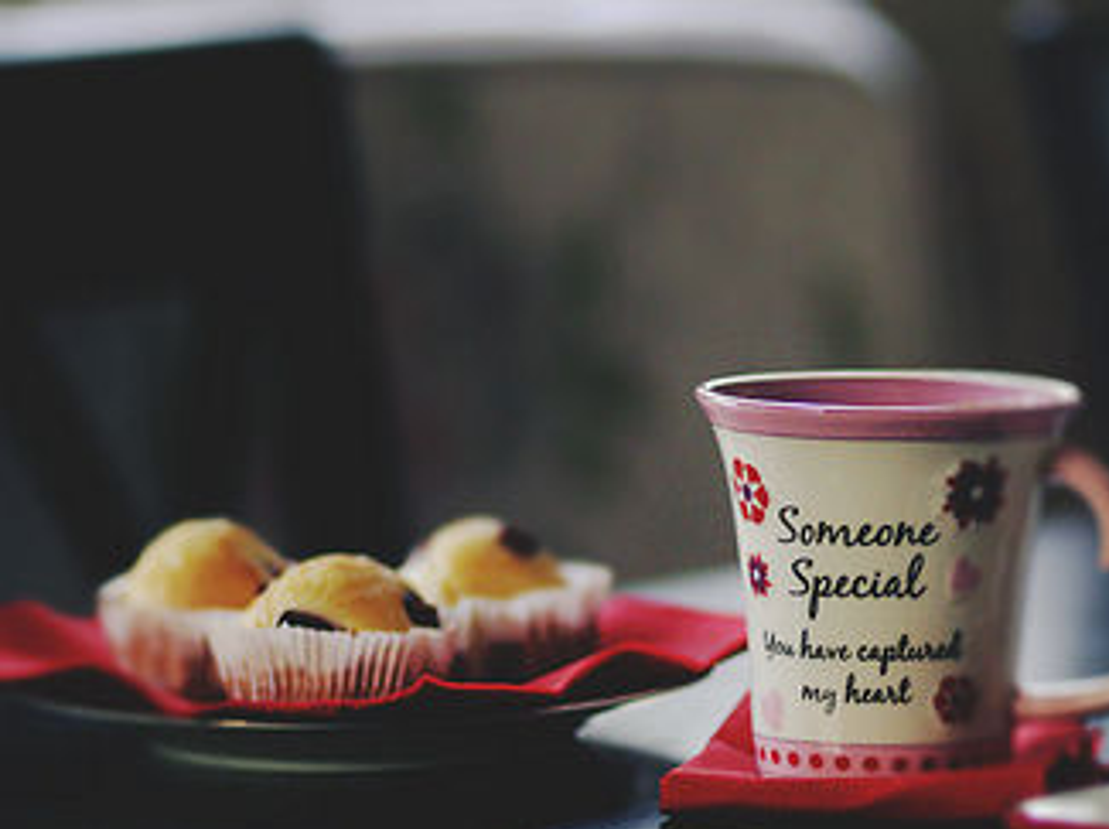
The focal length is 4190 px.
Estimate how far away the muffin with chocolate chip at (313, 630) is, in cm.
112.2
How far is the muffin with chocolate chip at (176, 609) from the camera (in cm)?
115.9
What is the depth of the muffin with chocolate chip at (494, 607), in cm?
118.1
